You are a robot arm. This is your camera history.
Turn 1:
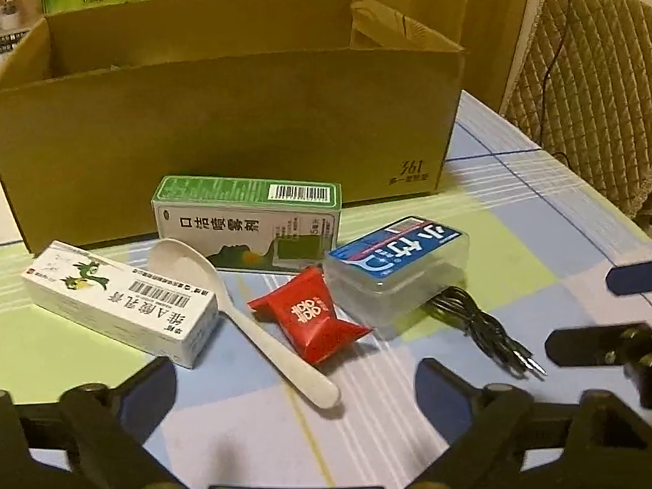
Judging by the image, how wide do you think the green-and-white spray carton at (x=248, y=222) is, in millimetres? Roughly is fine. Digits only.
64
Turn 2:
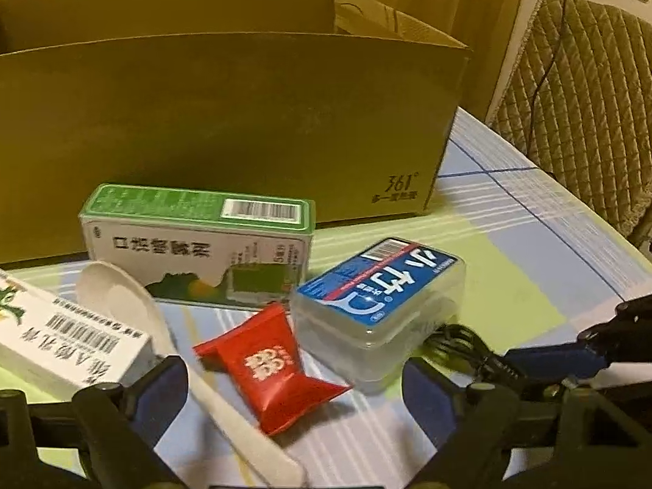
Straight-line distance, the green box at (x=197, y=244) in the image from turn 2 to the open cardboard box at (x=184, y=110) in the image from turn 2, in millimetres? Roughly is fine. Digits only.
72
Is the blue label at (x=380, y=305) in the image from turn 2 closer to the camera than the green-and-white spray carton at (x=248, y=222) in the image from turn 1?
yes
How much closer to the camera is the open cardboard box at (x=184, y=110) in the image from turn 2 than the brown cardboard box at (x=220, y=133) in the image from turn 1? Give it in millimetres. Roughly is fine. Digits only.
68
